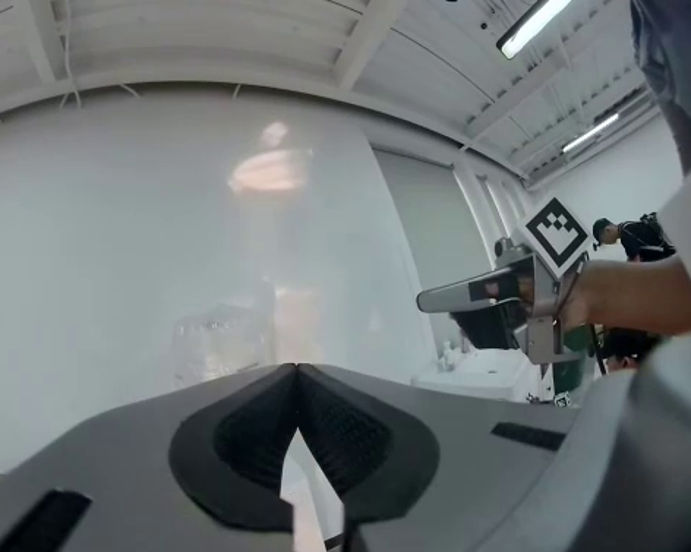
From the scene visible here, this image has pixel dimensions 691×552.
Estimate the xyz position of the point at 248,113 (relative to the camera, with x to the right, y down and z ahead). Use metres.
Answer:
(-0.613, -1.095, 1.152)

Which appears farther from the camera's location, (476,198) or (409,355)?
(476,198)

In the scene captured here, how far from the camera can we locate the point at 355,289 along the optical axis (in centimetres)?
116.3

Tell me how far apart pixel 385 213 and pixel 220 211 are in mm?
1029

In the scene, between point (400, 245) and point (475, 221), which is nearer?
point (400, 245)

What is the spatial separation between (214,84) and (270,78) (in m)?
0.450

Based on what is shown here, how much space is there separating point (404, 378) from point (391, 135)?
197.8 centimetres

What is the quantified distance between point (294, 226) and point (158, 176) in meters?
0.763

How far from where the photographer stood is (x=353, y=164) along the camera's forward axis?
1.456m

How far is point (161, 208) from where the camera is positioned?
2.523 feet

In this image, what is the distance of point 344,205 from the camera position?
4.248ft

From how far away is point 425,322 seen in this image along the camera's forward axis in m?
1.354

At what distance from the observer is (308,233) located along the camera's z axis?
3.659 ft

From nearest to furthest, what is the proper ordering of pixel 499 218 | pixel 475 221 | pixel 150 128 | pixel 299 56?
pixel 150 128
pixel 299 56
pixel 475 221
pixel 499 218

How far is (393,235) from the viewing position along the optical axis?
1.424m

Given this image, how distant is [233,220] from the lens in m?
0.935

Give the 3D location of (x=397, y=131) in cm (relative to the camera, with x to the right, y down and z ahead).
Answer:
(56.3, -140.5, 193.8)

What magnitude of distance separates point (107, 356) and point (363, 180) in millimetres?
1701

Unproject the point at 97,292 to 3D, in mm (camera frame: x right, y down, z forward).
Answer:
(-987, 95, 556)

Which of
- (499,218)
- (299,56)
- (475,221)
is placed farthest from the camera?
(499,218)

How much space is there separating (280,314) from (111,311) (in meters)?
0.719

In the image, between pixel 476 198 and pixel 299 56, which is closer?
pixel 299 56

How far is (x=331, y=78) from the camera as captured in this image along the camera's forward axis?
54.94 inches
